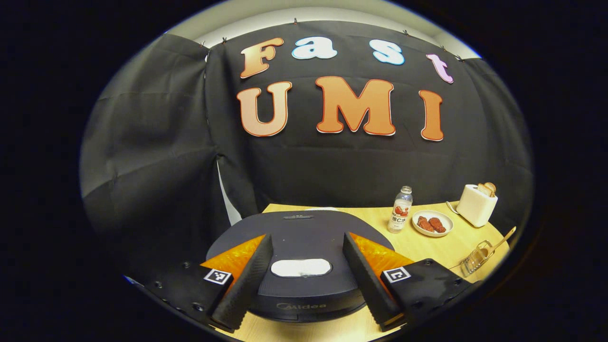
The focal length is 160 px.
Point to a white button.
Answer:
[300,267]

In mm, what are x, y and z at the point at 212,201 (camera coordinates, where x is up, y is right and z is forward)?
(-202, -572, 809)

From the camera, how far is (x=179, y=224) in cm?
52.1

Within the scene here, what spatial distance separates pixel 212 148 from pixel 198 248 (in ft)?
2.29

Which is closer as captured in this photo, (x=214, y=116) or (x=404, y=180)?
(x=404, y=180)

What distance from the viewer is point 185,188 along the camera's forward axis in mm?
581

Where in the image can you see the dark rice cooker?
(304,237)

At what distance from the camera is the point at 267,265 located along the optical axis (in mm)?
115

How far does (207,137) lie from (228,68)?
0.52 m

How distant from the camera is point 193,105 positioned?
2.044 feet

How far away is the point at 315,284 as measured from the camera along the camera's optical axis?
0.09 m

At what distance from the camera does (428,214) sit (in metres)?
0.49

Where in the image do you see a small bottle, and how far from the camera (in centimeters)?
(401,209), 42.2 centimeters

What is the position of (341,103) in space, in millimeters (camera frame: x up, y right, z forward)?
(349, 166, 594)

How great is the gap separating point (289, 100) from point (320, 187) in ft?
1.66

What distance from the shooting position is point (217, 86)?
0.69 meters

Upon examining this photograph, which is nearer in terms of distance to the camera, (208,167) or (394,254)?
(394,254)

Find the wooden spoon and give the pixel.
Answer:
[501,238]

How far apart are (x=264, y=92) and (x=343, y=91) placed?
392 millimetres

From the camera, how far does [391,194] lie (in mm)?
667

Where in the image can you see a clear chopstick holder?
(475, 259)

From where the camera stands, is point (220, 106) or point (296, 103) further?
point (220, 106)
